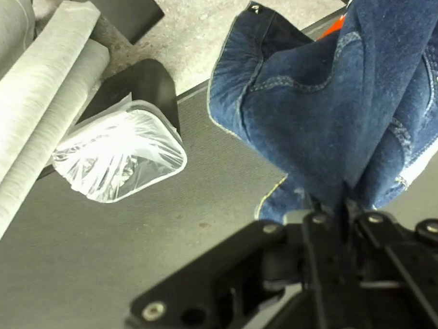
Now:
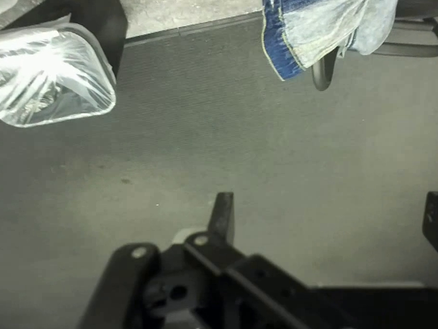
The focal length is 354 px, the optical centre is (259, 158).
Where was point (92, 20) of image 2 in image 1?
[147, 91]
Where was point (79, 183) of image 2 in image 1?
[162, 236]
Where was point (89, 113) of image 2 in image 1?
[167, 174]
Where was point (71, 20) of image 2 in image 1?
[133, 98]
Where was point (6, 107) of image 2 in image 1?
[96, 188]
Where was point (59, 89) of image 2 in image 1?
[135, 160]
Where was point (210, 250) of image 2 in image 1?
on the gripper
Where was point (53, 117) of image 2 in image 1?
[137, 186]
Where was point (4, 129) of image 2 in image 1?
[90, 204]
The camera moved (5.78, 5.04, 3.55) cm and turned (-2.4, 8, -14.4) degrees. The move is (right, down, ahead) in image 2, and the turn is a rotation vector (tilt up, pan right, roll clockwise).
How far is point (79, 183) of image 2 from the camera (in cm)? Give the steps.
In image 1: (162, 236)
Lens distortion: small
Corrected for the turn = (162, 236) rotated by (2.4, -8, 14.4) degrees = (92, 190)
Parallax in x = 92 − 79 = 13 px
Pixels from centre = 92 − 259 = -167 px
Depth = (focal length × move right − pixels from centre × move ahead) ÷ parallax = (354 × 5.78 − (-167) × 3.55) ÷ 13 = (2046.12 − (-592.85)) ÷ 13 = 2638.97 ÷ 13 = 203.0 cm
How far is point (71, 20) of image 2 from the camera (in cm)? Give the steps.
In image 1: (133, 98)
Lens distortion: small
Corrected for the turn = (133, 98) rotated by (2.4, -8, 14.4) degrees = (96, 41)
Parallax in x = 96 − 71 = 25 px
Pixels from centre = 96 − 259 = -163 px
Depth = (focal length × move right − pixels from centre × move ahead) ÷ parallax = (354 × 5.78 − (-163) × 3.55) ÷ 25 = (2046.12 − (-578.65)) ÷ 25 = 2624.77 ÷ 25 = 105.0 cm
